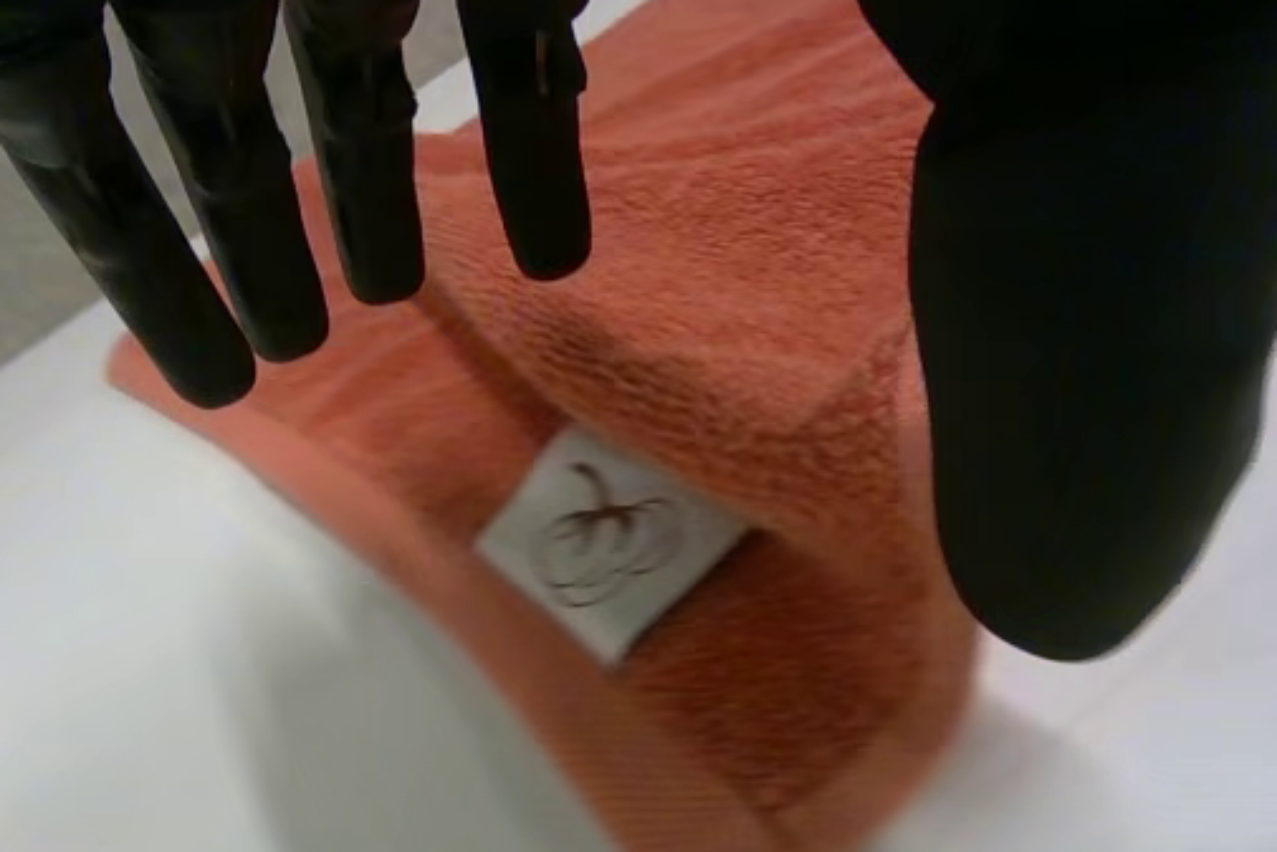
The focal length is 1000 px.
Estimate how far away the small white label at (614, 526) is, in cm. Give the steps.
Actual size ≈ 3.4 cm
Opposite edges: (545, 605), (664, 471)
Size in the image = √((664 − 545)² + (605 − 471)²) = 179 px
Distance from the camera = focal length × actual size ÷ size in the image = 1000 × 3.4 ÷ 179 = 19.0 cm
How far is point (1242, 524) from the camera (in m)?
0.13
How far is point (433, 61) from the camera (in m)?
0.57
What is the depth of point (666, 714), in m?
0.15
